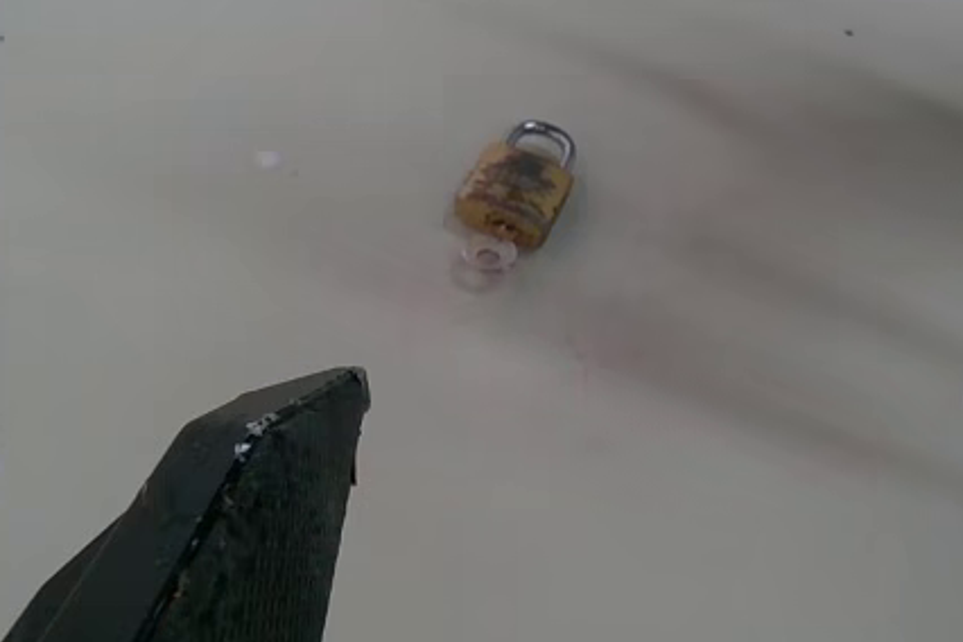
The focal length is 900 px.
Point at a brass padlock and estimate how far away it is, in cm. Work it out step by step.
Pixel: (514, 191)
Opposite edges: (480, 158), (562, 206)
Size in the image = √((562 - 480)² + (206 - 158)²) = 95 px
True size ≈ 2.3 cm
Distance = focal length · true size / size in the image = 900 · 2.3 / 95 = 21.8 cm
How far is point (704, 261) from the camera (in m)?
0.213
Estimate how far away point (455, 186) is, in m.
0.215
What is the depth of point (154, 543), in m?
0.064
